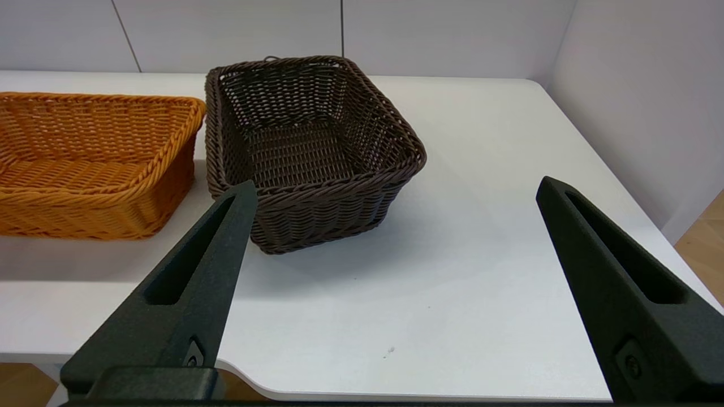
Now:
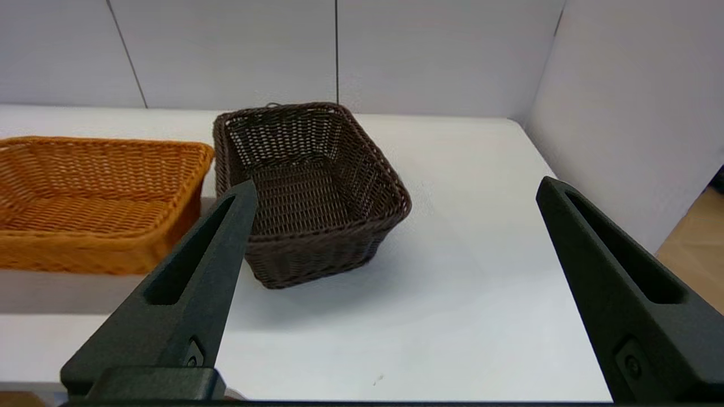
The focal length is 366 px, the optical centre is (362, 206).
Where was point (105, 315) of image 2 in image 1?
[87, 281]
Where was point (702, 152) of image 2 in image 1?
out of view
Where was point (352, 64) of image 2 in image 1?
[358, 20]
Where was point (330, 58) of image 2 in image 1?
[334, 13]
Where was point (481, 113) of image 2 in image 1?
[498, 74]
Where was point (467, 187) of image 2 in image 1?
[485, 148]
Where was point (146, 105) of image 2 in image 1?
[139, 68]
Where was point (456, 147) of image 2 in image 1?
[472, 108]
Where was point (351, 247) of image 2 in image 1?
[358, 207]
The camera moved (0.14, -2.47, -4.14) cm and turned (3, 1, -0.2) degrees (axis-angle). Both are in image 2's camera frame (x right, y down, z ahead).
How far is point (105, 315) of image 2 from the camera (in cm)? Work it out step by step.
In image 1: (87, 281)
Lens distortion: small
With the camera's turn undone = (87, 281) rotated by (-3, -1, 0.2) degrees = (73, 301)
Shift in x = 73 - 105 = -32 px
Pixels from centre = 73 - 362 = -289 px
Depth = (focal length * move right - pixels from centre * move ahead) / shift = (366 * 0.14 - (-289) * (-4.14)) / (-32) = (51.24 - 1196.46) / (-32) = -1145.22 / (-32) = 35.8 cm
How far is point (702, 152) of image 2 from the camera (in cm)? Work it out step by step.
In image 1: out of view, so can't triangulate
Depth ~ 38.0 cm
